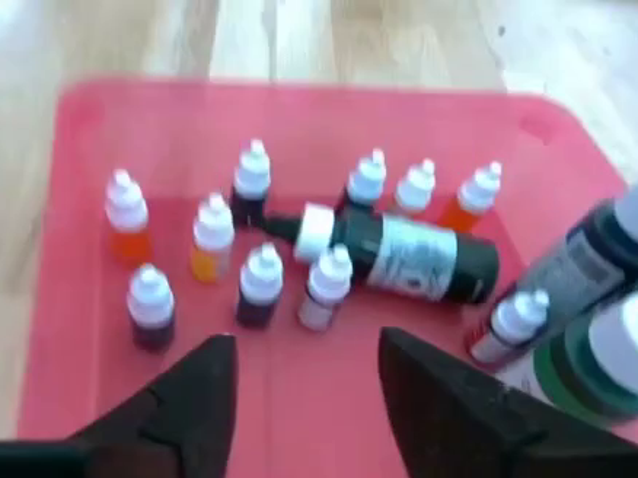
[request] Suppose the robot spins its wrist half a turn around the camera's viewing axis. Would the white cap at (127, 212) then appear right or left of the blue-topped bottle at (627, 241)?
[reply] Right.
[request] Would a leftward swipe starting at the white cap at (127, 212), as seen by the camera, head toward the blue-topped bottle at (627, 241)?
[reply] No.
